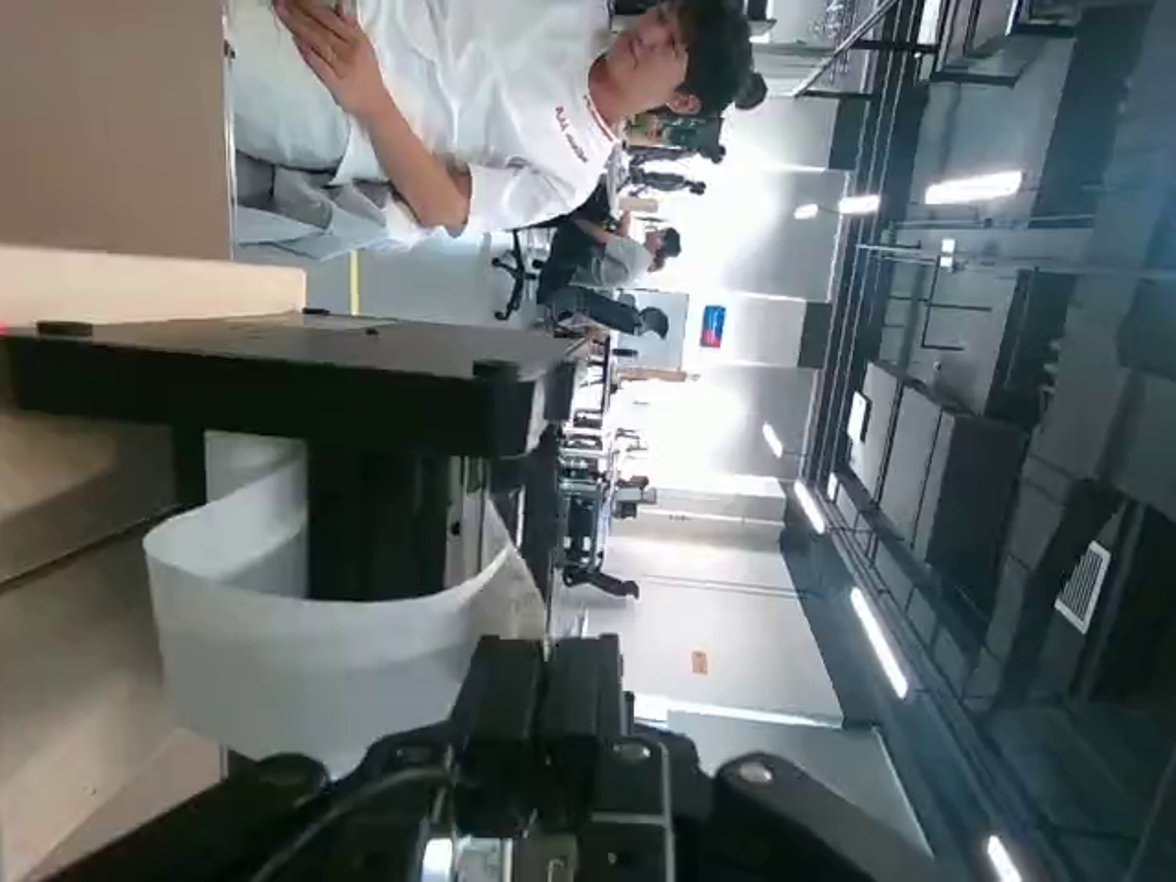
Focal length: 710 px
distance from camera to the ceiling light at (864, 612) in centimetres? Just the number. 497.0
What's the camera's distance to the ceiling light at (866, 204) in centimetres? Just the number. 612.2
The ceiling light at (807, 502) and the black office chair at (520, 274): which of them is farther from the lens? ceiling light
